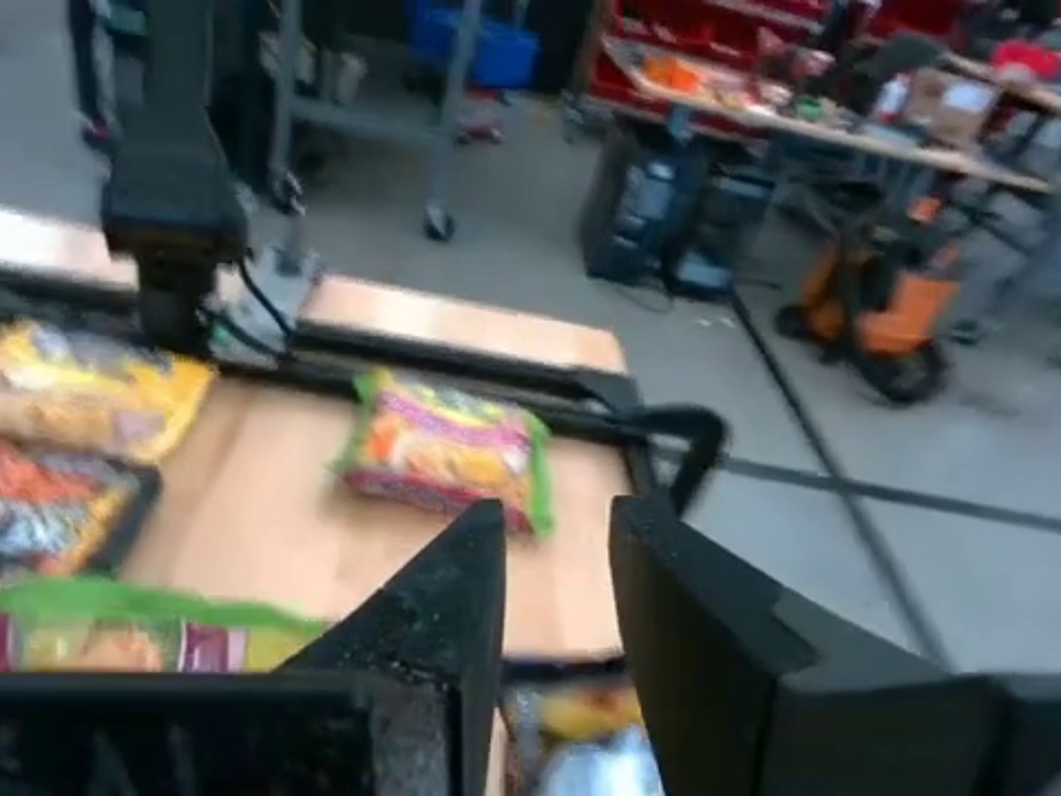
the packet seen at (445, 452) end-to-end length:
14.1 cm
